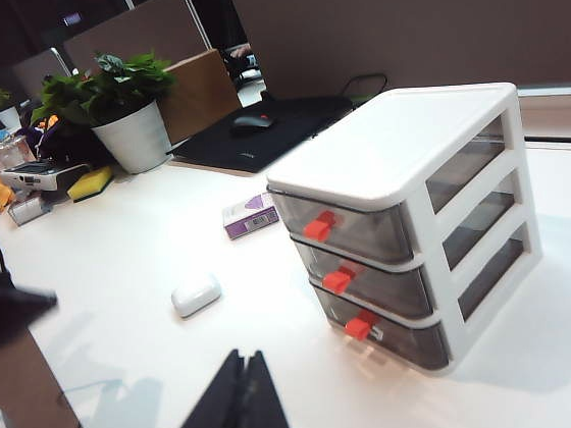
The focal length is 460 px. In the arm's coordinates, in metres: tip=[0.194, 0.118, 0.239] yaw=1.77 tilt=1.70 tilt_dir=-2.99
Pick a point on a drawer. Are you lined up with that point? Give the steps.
Drawer: at (372, 234)
Where the gripper would land, going straight down: below the image
Gap right in the image ≈ 0.032 m
Gap up in the image ≈ 0.192 m
Image right, in the arm's axes = (cos(yaw), sin(yaw)) = (cos(1.77), sin(1.77)) = (-0.198, 0.980)
Image up, in the arm's axes = (-sin(yaw), cos(yaw)) = (-0.980, -0.198)
Move = gap right * image right + gap up * image up = 0.032 * (-0.198, 0.980) + 0.192 * (-0.980, -0.198) = (-0.194, -0.007) m
Goal = tip + move = (0.194, 0.118) + (-0.194, -0.007) = (0.000, 0.111) m
Distance to move = sqrt((-0.194)^2 + (-0.007)^2) = 0.194 m
Lined up (within 0.02 m)? 0.194 >= 0.02, so no
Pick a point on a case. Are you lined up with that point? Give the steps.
Case: at (195, 296)
Where the gripper would land, going straight down: below the image
Gap right in the image ≈ -0.175 m
Gap up in the image ≈ 0.348 m
Image right, in the arm's axes = (cos(yaw), sin(yaw)) = (cos(1.77), sin(1.77)) = (-0.198, 0.980)
Image up, in the arm's axes = (-sin(yaw), cos(yaw)) = (-0.980, -0.198)
Move = gap right * image right + gap up * image up = -0.175 * (-0.198, 0.980) + 0.348 * (-0.980, -0.198) = (-0.306, -0.240) m
Goal = tip + move = (0.194, 0.118) + (-0.306, -0.240) = (-0.112, -0.122) m
Distance to move = sqrt((-0.306)^2 + (-0.240)^2) = 0.389 m
Lined up (within 0.02 m)? 0.389 >= 0.02, so no
